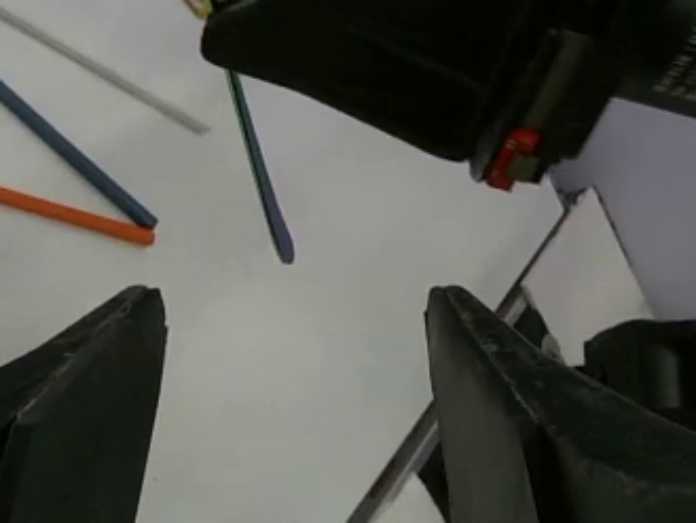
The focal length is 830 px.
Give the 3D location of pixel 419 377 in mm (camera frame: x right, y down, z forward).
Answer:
(44, 70, 514)

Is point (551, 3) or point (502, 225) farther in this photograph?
point (502, 225)

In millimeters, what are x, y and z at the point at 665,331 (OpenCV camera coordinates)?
(179, 39, 474)

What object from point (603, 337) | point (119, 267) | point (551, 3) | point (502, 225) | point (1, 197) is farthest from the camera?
point (502, 225)

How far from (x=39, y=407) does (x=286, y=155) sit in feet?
1.264

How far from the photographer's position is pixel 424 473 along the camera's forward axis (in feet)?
1.614

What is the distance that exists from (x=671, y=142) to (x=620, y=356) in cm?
31.4

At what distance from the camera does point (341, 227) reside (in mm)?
489

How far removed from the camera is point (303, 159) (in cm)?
47.7

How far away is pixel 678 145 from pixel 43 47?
1.822ft

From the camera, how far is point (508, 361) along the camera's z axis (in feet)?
0.340

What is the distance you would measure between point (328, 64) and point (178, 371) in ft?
0.657

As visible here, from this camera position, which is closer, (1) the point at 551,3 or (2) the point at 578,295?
(1) the point at 551,3

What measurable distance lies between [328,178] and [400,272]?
78 millimetres

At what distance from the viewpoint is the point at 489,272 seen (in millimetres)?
605

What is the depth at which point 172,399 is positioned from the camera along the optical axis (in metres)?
0.372

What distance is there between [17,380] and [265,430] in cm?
32.0

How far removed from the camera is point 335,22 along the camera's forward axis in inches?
8.41

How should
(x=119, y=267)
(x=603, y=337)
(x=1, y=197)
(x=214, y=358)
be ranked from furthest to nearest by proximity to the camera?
1. (x=603, y=337)
2. (x=214, y=358)
3. (x=119, y=267)
4. (x=1, y=197)

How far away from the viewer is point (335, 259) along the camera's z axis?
0.478 meters

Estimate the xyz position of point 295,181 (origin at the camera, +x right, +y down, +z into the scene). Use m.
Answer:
(-0.030, -0.046, 0.467)

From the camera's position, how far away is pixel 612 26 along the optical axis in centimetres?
18.7

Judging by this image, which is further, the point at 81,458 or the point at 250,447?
the point at 250,447
